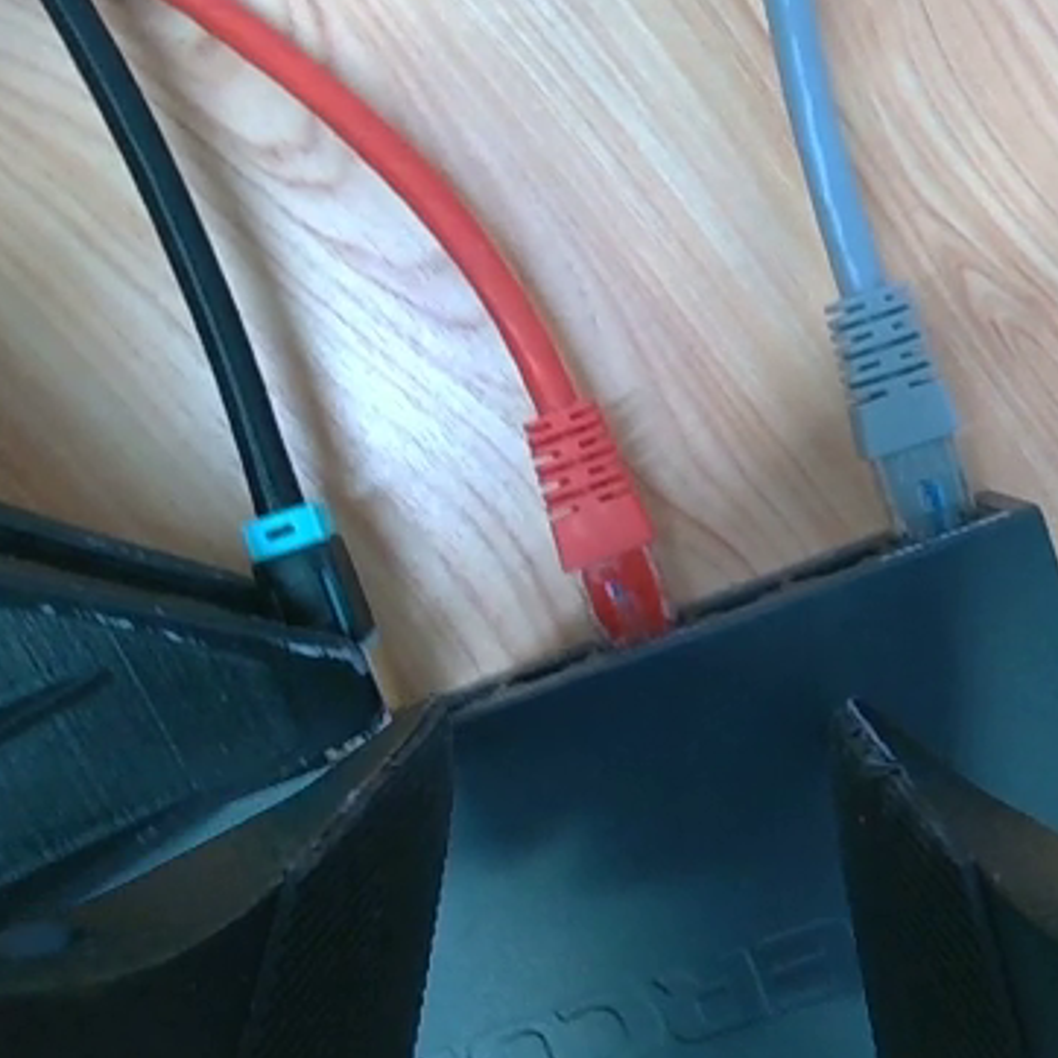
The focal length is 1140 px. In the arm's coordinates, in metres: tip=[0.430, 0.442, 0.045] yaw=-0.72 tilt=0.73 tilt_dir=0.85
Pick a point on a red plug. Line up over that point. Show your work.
Red plug: pixel (594, 512)
Spot straight below the gripper: (642, 723)
Error right in the image ≈ -0.007 m
Error up in the image ≈ 0.027 m
Image right, in the arm's axes = (cos(yaw), sin(yaw)) = (cos(-0.72), sin(-0.72)) = (0.752, -0.659)
Image up, in the arm's axes = (-sin(yaw), cos(yaw)) = (0.659, 0.752)
Move = error right × image right + error up × image up = -0.007 × (0.752, -0.659) + 0.027 × (0.659, 0.752) = (0.013, 0.025) m
Target = tip + move = (0.430, 0.442) + (0.013, 0.025) = (0.443, 0.467) m
Length of the move = √(0.013² + 0.025²) = 0.028 m
Lined up before the move (within 0.02 m)? 0.028 ≥ 0.02, so no
